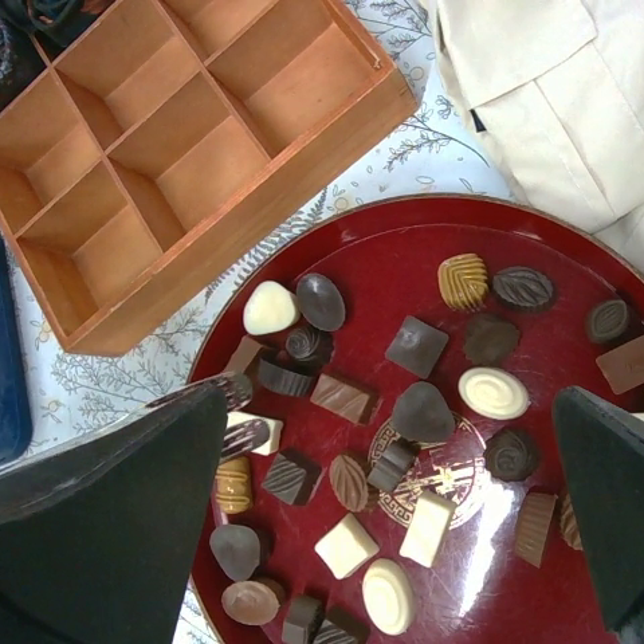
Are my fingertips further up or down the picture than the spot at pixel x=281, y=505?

Up

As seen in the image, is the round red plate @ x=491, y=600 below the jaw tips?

Yes

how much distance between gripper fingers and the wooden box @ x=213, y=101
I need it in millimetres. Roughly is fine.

About 300 millimeters

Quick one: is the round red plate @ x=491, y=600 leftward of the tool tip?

No

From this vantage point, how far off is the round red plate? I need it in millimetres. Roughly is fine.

About 304 millimeters

